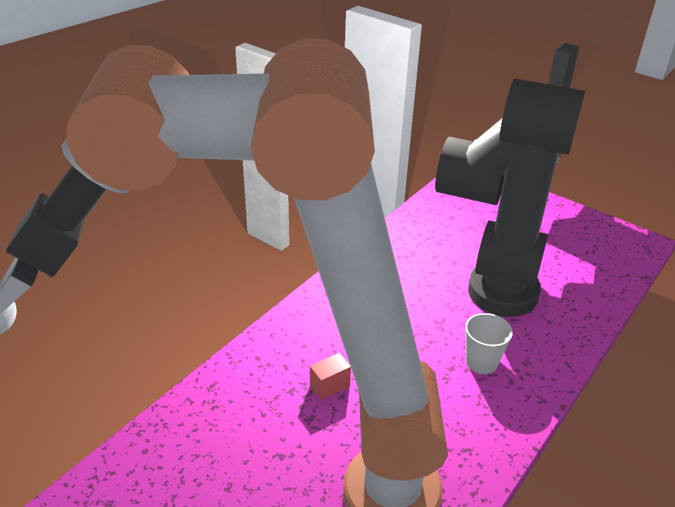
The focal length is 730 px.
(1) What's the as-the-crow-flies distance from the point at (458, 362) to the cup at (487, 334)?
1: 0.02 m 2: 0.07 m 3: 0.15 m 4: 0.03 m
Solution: 2
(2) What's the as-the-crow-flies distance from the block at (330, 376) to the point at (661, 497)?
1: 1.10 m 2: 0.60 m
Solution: 1
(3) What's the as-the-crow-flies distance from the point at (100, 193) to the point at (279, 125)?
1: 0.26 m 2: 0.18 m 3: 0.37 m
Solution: 1
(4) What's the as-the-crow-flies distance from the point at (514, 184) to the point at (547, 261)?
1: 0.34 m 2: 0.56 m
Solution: 1
